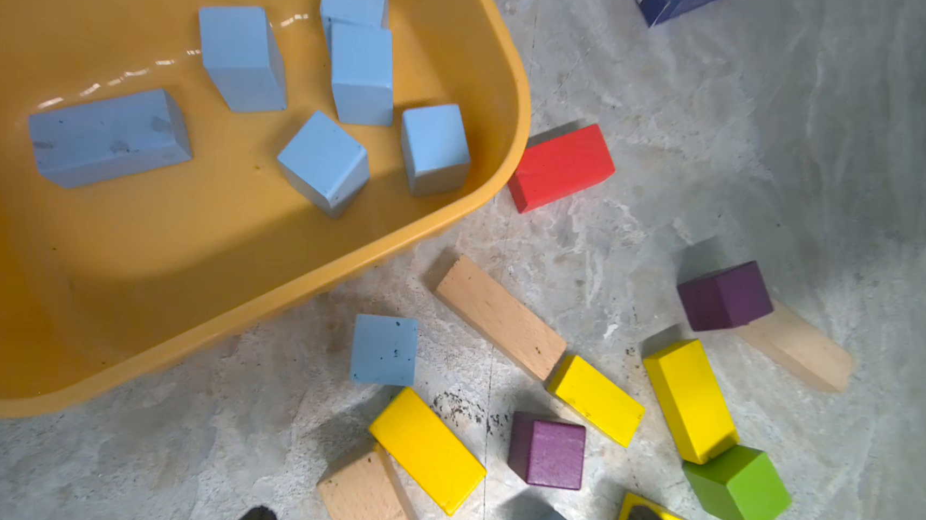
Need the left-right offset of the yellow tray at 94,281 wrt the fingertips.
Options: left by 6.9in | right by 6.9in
left by 6.9in
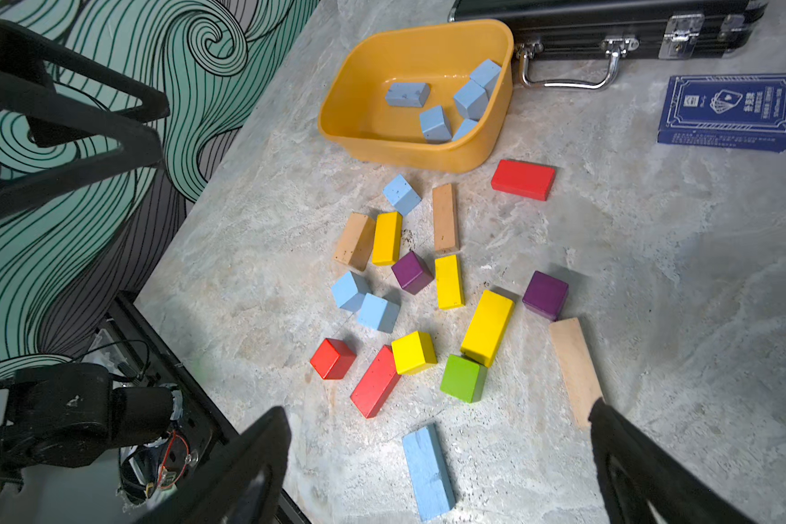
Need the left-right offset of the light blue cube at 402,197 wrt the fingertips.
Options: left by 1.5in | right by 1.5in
left by 1.5in
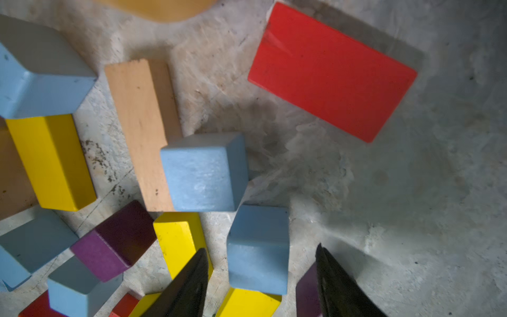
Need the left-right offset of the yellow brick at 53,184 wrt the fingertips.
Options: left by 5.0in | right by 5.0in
left by 5.0in
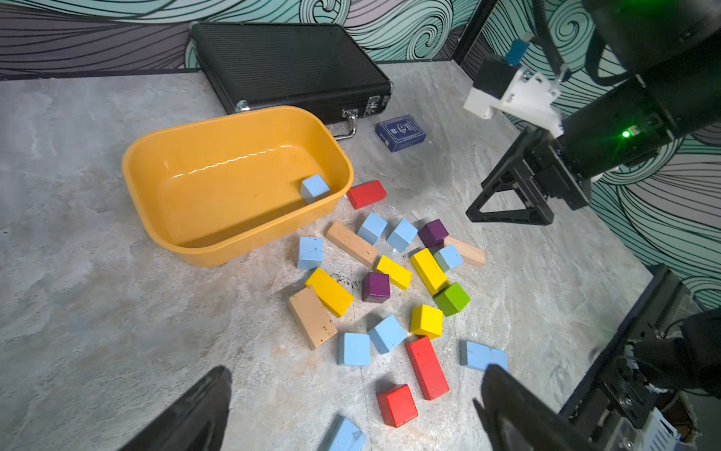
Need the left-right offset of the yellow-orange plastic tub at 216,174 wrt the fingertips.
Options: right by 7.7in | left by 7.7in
left by 7.7in
